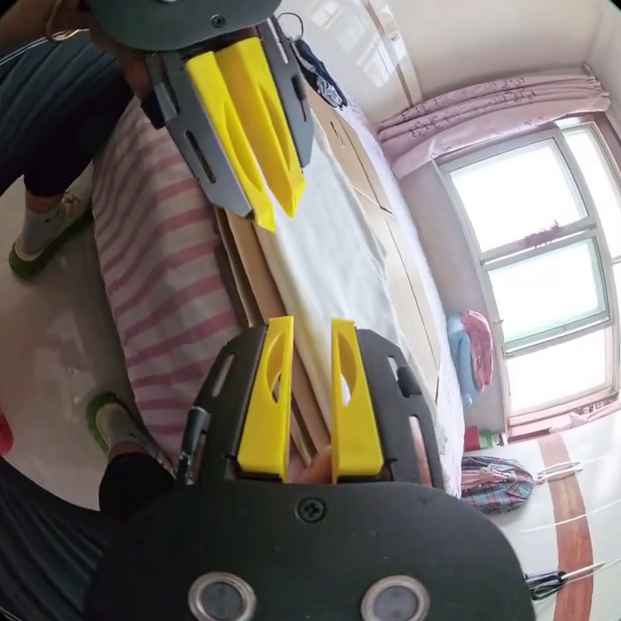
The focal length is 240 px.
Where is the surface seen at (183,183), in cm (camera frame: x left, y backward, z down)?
(17.9, -29.0, -18.0)

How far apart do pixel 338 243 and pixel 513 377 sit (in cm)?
372.8

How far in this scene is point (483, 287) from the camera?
100.10 inches

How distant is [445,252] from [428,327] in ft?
6.458

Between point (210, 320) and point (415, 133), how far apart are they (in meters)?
3.242

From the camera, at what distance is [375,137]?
7.419ft

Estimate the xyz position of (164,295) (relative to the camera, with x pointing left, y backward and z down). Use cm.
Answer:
(20.4, -30.5, -2.2)

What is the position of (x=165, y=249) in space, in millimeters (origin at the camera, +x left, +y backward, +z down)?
(195, -289, -84)

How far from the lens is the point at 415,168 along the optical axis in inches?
97.18

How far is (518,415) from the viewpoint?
2.679 m

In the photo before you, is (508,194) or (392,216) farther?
(508,194)

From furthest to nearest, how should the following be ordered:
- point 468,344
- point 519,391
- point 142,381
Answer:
point 519,391, point 468,344, point 142,381

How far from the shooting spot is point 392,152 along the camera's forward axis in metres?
2.543

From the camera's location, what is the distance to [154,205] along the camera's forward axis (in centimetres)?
29.0

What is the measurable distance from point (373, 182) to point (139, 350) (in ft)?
4.152

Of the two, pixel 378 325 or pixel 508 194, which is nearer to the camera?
pixel 378 325

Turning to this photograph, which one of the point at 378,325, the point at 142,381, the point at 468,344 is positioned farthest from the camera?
the point at 468,344

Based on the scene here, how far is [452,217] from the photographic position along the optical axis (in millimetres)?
2563

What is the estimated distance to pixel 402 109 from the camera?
7.380ft

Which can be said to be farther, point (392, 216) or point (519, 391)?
point (519, 391)

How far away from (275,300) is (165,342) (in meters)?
0.182

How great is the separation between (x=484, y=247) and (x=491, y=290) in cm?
57.8

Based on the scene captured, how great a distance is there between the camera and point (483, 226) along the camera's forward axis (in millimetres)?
2589
